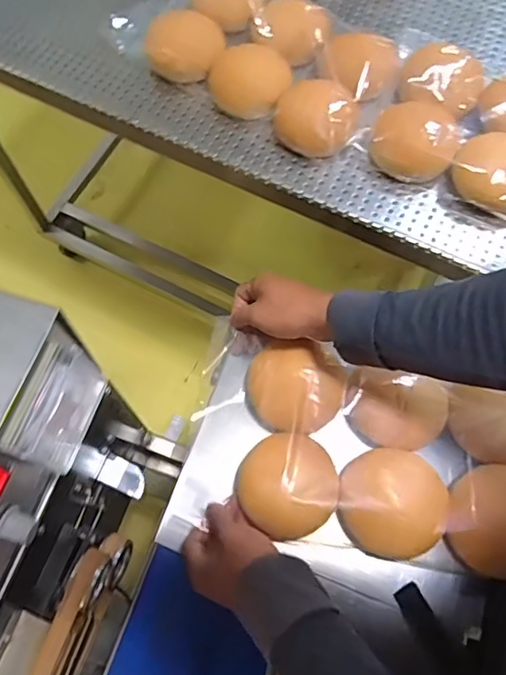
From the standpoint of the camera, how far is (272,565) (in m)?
0.44

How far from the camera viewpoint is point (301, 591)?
42.7 centimetres

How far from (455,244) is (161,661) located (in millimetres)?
702

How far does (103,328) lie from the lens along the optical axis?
1410mm

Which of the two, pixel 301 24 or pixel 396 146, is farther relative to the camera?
pixel 301 24

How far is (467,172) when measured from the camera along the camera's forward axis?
601 millimetres

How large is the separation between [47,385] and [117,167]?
4.163 ft

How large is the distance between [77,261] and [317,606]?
1.26 meters

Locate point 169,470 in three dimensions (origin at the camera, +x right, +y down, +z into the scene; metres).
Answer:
(-0.111, 0.171, 0.712)

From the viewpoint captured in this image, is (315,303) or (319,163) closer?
(315,303)

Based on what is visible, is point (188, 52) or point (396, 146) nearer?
point (396, 146)

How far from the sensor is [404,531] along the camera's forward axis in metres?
0.53

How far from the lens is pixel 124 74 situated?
2.263ft

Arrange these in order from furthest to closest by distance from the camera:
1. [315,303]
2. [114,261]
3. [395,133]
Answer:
[114,261] → [395,133] → [315,303]

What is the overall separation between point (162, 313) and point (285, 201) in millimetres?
876

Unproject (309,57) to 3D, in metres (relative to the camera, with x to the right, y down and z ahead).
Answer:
(0.070, -0.359, 0.686)

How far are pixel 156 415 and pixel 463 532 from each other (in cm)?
102.4

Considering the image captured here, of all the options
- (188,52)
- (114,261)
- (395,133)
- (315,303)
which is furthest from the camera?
(114,261)

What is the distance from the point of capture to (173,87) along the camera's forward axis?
686 millimetres

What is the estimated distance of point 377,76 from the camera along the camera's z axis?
65.2cm

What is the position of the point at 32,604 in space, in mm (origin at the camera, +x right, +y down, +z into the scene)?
(-193, 230, 474)

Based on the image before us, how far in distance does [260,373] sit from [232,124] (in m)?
0.32

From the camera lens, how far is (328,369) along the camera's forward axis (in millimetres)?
559
